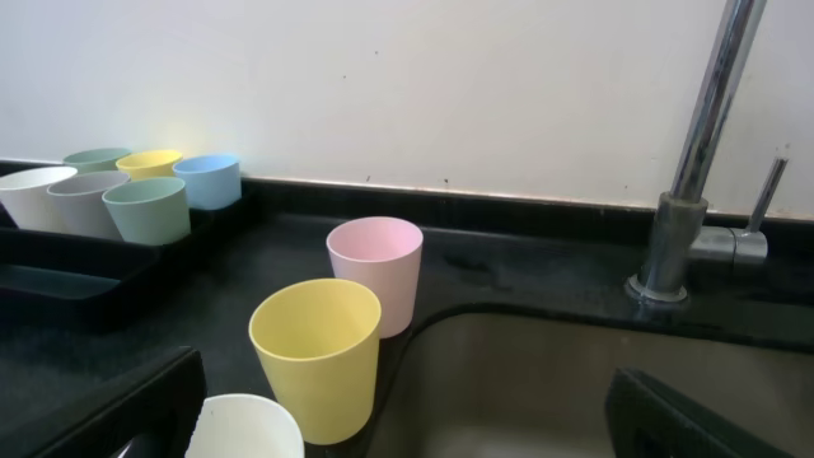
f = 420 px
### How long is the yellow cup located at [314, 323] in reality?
99 millimeters.

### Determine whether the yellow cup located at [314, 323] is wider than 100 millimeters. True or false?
False.

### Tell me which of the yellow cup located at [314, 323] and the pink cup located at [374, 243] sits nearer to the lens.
The yellow cup.

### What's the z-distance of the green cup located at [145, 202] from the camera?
404 millimeters.

